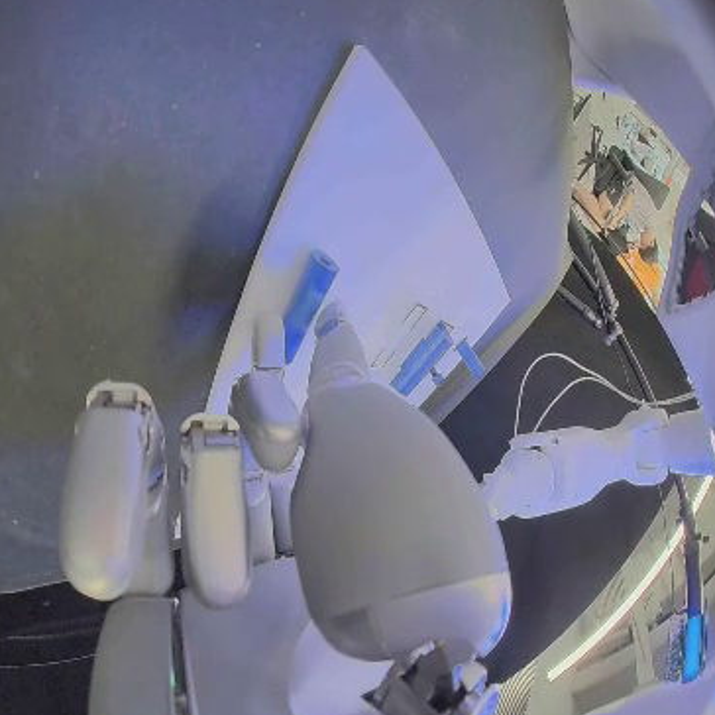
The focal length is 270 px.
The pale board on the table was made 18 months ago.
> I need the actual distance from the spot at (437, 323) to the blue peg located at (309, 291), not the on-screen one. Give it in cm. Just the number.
13.2
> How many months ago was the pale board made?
The pale board was made 18 months ago.
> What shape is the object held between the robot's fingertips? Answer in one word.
Cylinder
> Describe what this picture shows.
A robot hand reaches over a pale board on a dark table, with a blue piece at its fingertips, more blue pieces on the board, and another robot arm to the right.
